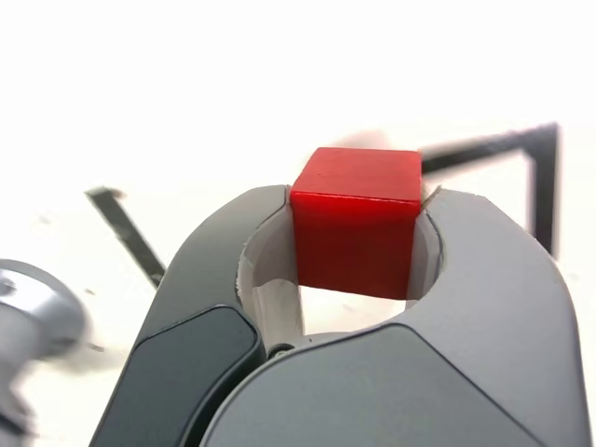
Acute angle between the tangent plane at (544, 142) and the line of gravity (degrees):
89
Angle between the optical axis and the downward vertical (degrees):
33
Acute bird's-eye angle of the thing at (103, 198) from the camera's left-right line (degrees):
70
